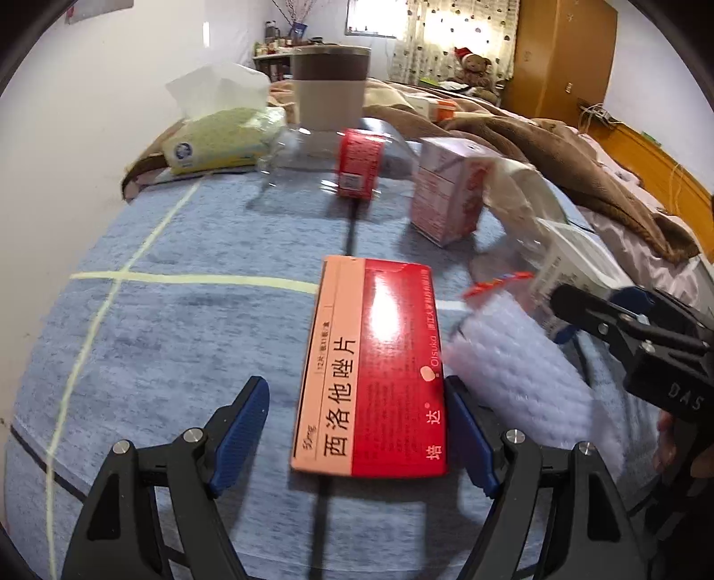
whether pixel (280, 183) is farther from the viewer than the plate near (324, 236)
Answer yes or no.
Plate not visible

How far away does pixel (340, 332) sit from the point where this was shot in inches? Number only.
4.7

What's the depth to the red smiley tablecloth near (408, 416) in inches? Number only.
Red smiley tablecloth not found

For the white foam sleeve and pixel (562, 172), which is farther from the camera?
pixel (562, 172)

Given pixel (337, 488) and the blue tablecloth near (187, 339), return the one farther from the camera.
blue tablecloth near (187, 339)

